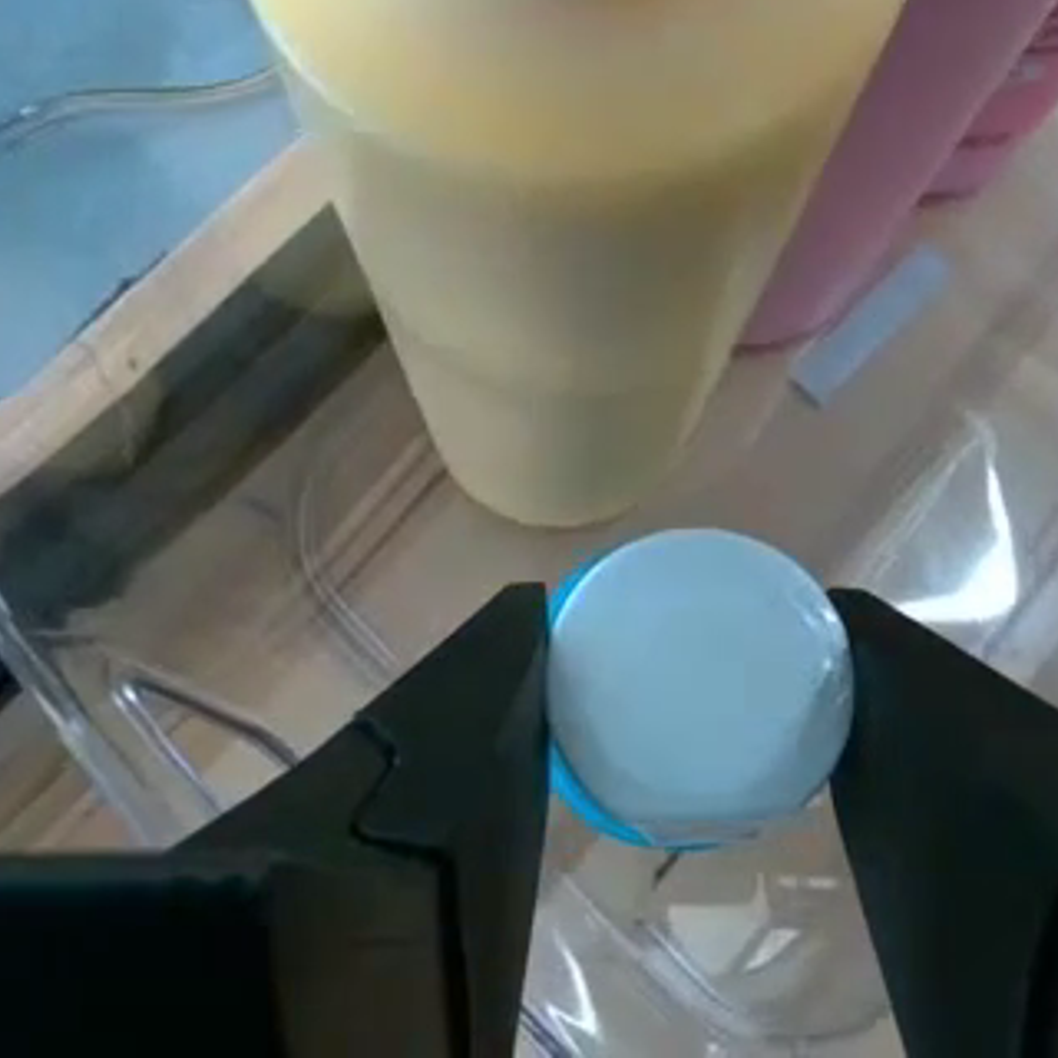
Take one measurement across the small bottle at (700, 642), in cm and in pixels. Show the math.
True size ≈ 2.7 cm
Edges: (700, 530), (700, 848)
Apparent size = 848 - 530 = 318 px
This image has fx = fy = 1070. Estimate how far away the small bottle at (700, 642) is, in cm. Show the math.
Depth = focal length · true size / apparent size = 1070 · 2.7 / 318 = 9.1 cm
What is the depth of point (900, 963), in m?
0.083
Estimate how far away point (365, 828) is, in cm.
6.1
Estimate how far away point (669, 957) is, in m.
0.186
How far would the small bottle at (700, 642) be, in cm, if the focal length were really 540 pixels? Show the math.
Depth = focal length · true size / apparent size = 540 · 2.7 / 318 = 4.6 cm
